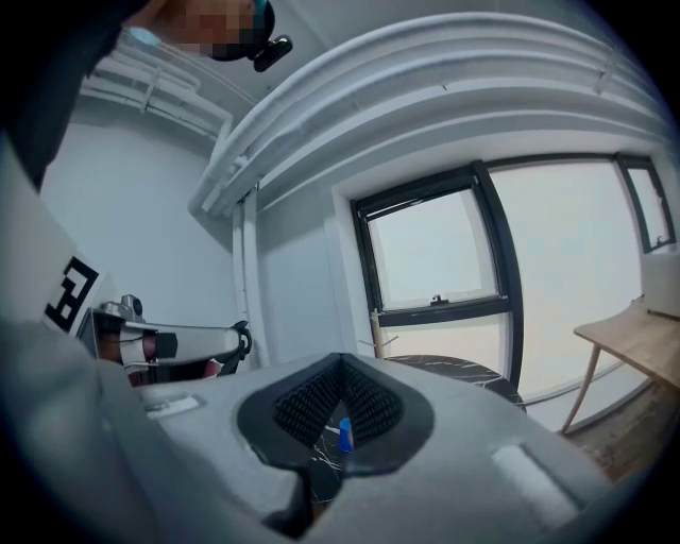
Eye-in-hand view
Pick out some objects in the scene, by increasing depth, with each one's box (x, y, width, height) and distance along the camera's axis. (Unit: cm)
1. black framed window: [353, 162, 170, 224]; 98.1 cm
2. white pipe: [242, 189, 29, 179]; 103.7 cm
3. white pipe: [233, 202, 17, 119]; 107.1 cm

